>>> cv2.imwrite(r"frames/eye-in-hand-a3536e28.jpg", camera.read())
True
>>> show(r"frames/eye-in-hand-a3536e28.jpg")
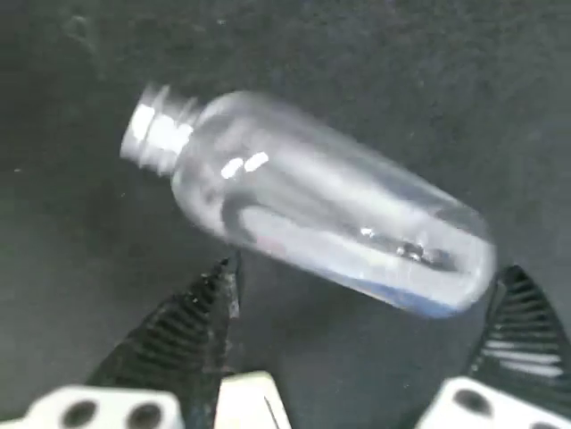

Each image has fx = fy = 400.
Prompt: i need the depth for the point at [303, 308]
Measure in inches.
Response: 7.3 inches.

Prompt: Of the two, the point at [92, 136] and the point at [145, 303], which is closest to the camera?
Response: The point at [92, 136].

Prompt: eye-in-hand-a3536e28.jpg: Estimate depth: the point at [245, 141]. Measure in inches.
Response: 5.2 inches.

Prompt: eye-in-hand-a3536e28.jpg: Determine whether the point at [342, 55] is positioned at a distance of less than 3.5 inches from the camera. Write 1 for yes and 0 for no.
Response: 0

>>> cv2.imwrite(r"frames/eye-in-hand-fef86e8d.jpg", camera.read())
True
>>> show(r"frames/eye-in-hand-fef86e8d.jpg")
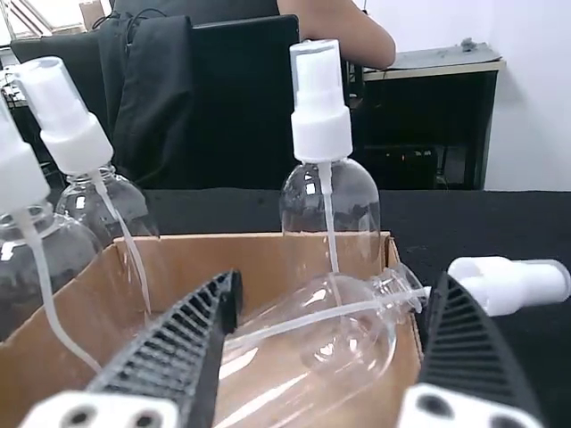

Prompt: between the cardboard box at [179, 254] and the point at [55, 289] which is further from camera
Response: The cardboard box at [179, 254].

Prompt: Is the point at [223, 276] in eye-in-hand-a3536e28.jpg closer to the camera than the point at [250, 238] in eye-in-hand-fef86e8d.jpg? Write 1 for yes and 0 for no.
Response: 1

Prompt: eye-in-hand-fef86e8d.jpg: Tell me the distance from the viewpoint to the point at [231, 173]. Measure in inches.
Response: 27.7 inches.

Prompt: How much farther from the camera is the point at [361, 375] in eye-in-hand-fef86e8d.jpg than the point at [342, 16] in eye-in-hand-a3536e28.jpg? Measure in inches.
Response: 2.6 inches.

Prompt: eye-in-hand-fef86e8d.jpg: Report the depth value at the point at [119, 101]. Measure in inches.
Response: 23.5 inches.

